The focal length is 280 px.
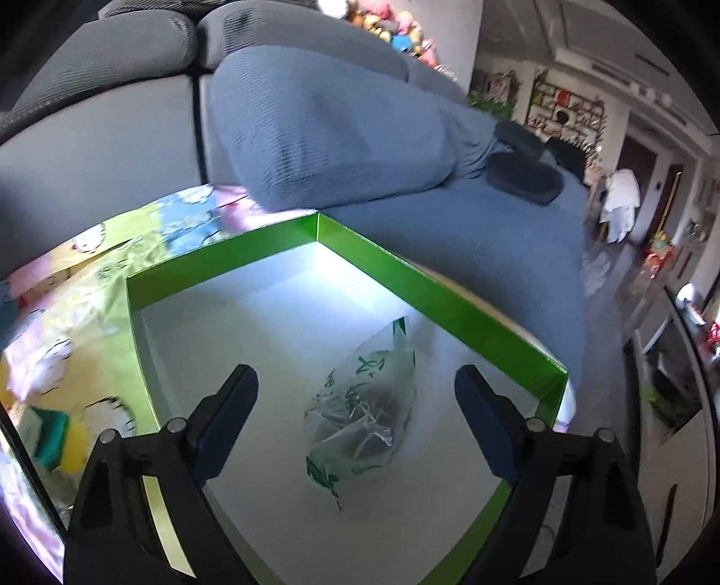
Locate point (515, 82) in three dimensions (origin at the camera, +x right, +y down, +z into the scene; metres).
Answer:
(2.350, -3.212, 2.772)

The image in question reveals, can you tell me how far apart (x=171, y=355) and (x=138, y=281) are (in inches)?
3.02

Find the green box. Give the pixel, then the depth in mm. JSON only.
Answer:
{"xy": [432, 292], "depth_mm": 246}

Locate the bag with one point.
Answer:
[365, 414]

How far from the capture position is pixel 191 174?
0.44 m

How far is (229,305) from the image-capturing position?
0.769ft

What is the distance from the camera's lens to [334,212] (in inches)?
19.12

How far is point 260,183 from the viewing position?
1.284 feet

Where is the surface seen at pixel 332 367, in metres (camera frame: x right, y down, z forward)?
(-0.022, 0.056, 0.205)

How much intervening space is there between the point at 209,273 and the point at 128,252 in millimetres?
227

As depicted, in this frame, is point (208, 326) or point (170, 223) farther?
point (170, 223)

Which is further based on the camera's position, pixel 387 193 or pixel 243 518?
pixel 387 193

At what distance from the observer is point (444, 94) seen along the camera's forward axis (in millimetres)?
948

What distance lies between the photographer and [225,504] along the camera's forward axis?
0.371 feet

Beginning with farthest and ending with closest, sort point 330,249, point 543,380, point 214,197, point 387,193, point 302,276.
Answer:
point 387,193, point 214,197, point 330,249, point 302,276, point 543,380

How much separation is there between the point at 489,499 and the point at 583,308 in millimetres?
447

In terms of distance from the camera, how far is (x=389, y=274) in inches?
10.76

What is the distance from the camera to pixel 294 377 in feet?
0.63

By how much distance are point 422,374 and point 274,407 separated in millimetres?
115
